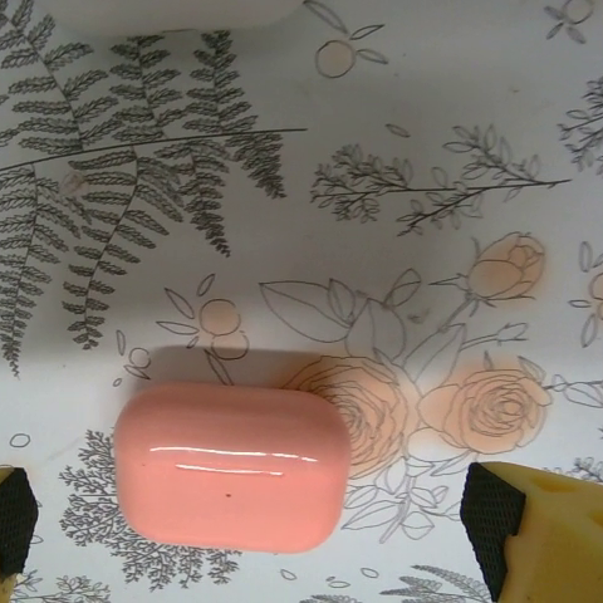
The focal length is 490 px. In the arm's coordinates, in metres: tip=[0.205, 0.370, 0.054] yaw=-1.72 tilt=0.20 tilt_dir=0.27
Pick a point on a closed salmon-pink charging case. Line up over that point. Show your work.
Closed salmon-pink charging case: pixel (230, 467)
Spot straight below the gripper: (256, 426)
Error right in the picture ≈ -0.006 m
Error up in the picture ≈ -0.010 m
Picture right, in the arm's axes = (cos(yaw), sin(yaw)) = (cos(-1.72), sin(-1.72)) = (-0.149, -0.989)
Picture up, in the arm's axes = (-sin(yaw), cos(yaw)) = (0.989, -0.149)
Move = error right × picture right + error up × picture up = -0.006 × (-0.149, -0.989) + (-0.010) × (0.989, -0.149) = (-0.009, 0.007) m
Target = tip + move = (0.205, 0.370) + (-0.009, 0.007) = (0.196, 0.377) m
Distance to move = √((-0.009)² + 0.007²) = 0.011 m
Lined up before moving (within 0.02 m)? 0.011 < 0.02, so yes
